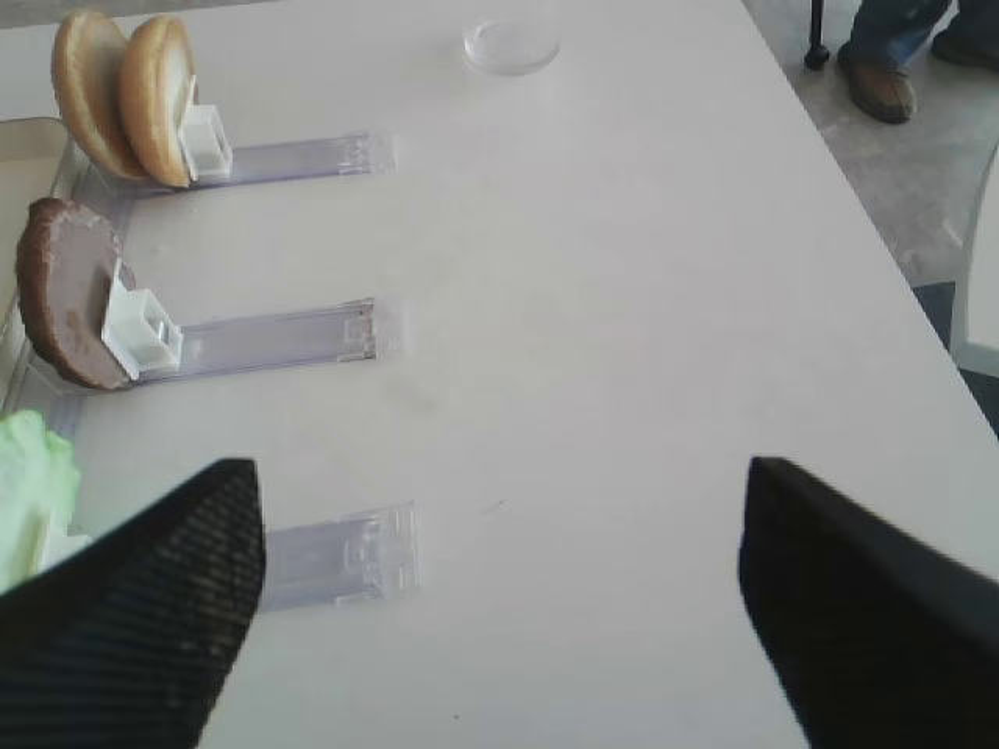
Please state the horizontal and vertical adjustment that aligns the gripper's axis with the bun @ (158,66). -> 7.2 inches left / 2.3 inches up
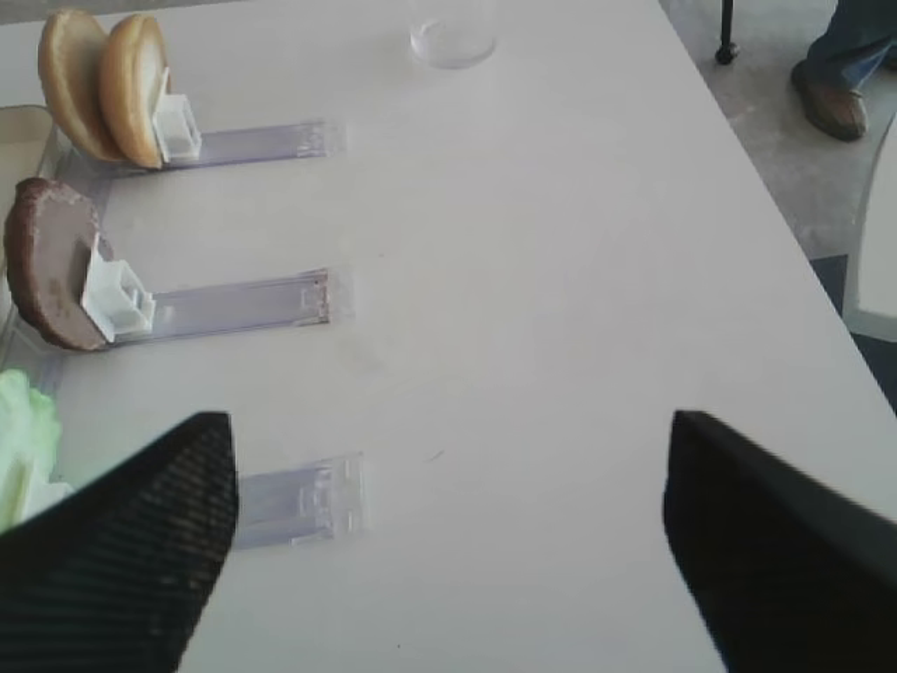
Please state the horizontal and vertical adjustment that aligns the gripper's axis with the bun @ (132,66). -> 7.4 inches left / 2.1 inches up
